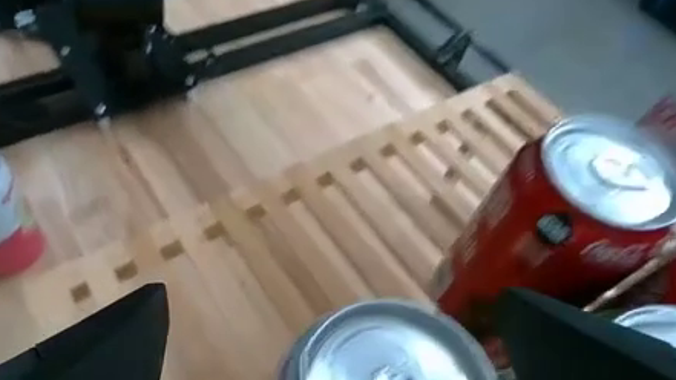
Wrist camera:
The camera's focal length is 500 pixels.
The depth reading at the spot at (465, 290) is 24.7 centimetres.
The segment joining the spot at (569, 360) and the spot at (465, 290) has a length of 16.5 centimetres.
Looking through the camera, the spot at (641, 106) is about 221.6 centimetres away.
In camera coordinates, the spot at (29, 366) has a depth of 6.3 centimetres.
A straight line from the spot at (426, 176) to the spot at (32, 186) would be 38.1 centimetres long.
